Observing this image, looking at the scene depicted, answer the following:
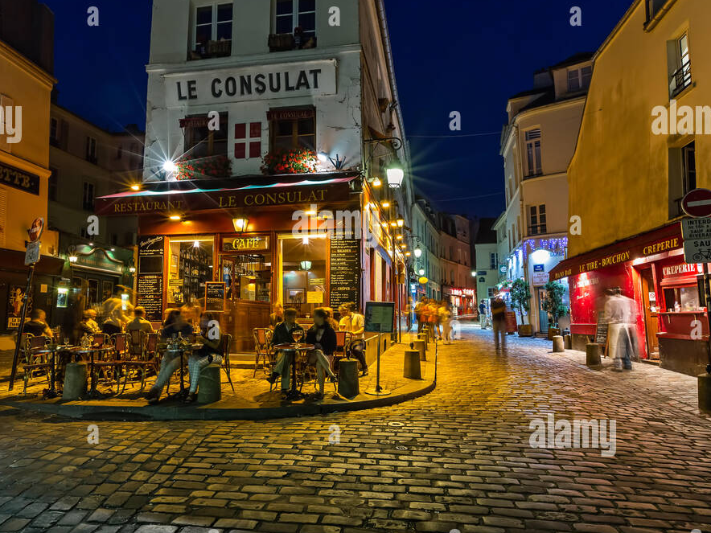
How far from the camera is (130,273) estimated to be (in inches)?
1046

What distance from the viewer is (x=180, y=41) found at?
1562cm

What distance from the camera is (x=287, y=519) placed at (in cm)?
344

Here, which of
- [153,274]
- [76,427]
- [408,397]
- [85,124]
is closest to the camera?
[76,427]

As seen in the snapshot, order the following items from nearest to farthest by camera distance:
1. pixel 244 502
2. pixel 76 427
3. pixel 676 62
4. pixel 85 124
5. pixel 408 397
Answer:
pixel 244 502, pixel 76 427, pixel 408 397, pixel 676 62, pixel 85 124

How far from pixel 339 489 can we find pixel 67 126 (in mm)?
26244

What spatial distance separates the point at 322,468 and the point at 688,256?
6.49 m

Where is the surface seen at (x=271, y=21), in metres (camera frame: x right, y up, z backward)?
(-2.78, 8.02, -15.33)

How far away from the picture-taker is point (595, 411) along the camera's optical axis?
736 cm

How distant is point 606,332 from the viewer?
47.9 ft

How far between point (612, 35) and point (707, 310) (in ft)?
36.4

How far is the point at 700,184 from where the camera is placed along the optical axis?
34.4 ft

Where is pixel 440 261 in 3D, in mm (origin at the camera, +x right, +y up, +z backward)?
(10379, 620, -59206)

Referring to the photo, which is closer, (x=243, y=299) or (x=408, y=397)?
(x=408, y=397)

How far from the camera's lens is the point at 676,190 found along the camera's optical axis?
1169cm

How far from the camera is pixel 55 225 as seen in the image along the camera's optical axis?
22.2 meters

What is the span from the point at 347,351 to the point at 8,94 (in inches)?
653

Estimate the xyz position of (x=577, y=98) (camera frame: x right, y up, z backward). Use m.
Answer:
(11.91, 9.10, -26.11)

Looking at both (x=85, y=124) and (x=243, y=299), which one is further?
(x=85, y=124)

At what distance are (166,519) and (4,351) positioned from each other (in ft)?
54.0

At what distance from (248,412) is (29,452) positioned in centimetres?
272

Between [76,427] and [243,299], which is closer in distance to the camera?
[76,427]

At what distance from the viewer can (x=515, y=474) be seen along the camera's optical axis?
4.47 m
